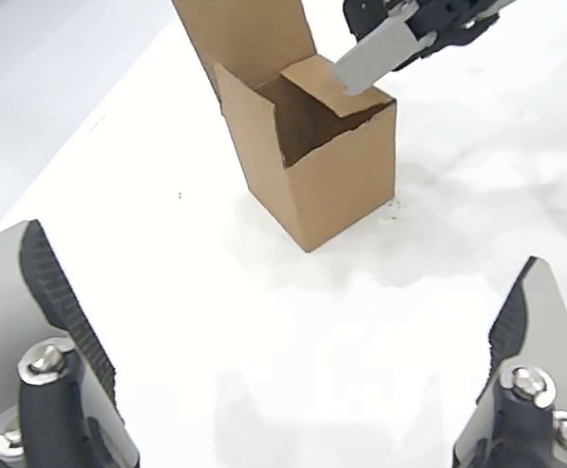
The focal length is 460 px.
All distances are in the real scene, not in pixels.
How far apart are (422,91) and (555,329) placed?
343mm

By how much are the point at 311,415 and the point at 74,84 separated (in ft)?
6.027

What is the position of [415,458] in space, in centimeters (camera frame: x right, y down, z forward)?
(6.7, 11.4, 22.6)

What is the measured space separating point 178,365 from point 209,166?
173 millimetres

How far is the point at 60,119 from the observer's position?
162.2 cm

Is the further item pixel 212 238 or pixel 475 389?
pixel 212 238

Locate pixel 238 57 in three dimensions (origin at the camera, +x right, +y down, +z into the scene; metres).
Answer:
(-0.028, -0.110, 0.284)

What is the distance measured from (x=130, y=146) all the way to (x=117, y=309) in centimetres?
17.1

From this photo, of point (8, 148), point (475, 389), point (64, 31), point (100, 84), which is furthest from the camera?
point (64, 31)

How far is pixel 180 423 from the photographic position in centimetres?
25.3

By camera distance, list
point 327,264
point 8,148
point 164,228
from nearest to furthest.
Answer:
point 327,264 < point 164,228 < point 8,148

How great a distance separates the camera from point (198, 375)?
0.270m

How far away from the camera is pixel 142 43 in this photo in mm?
1864

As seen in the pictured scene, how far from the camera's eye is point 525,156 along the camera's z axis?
0.338 m

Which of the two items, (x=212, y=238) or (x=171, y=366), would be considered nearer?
(x=171, y=366)

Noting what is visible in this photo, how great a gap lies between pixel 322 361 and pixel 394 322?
5.0cm

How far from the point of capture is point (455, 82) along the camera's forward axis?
0.402 m

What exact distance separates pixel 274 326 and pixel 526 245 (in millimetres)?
171

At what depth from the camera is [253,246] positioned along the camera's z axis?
12.74 inches

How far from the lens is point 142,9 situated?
2060 millimetres

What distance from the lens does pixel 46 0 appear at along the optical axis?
2267 millimetres

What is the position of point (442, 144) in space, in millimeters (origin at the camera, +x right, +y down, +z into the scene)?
(125, -70, 358)

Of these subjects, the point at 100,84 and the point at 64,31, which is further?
the point at 64,31
